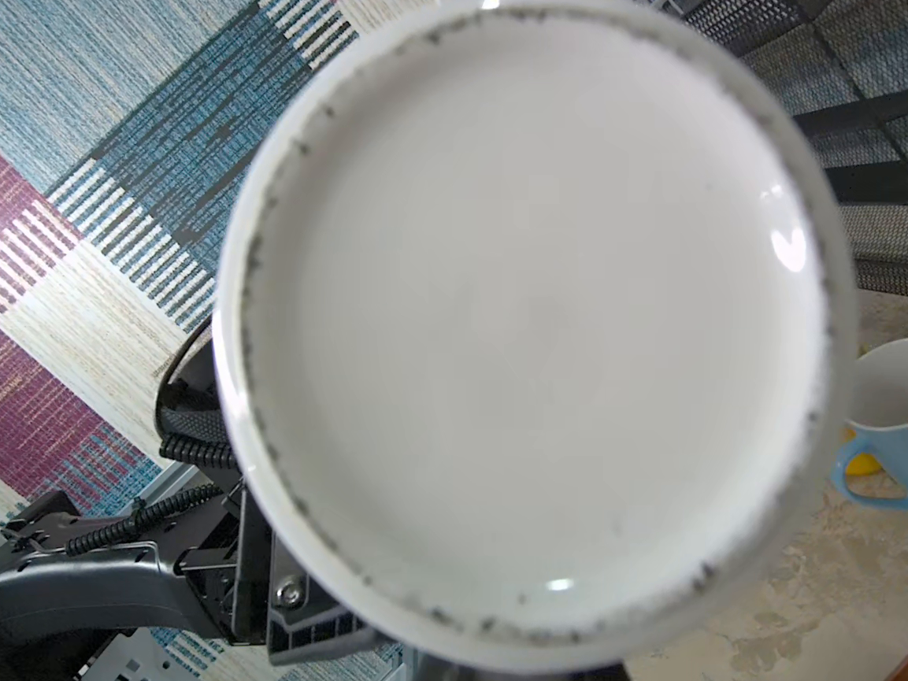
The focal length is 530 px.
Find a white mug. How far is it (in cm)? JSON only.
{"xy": [533, 333], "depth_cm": 5.8}
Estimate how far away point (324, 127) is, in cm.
5.7
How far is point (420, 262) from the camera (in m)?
0.06
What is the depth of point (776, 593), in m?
0.44
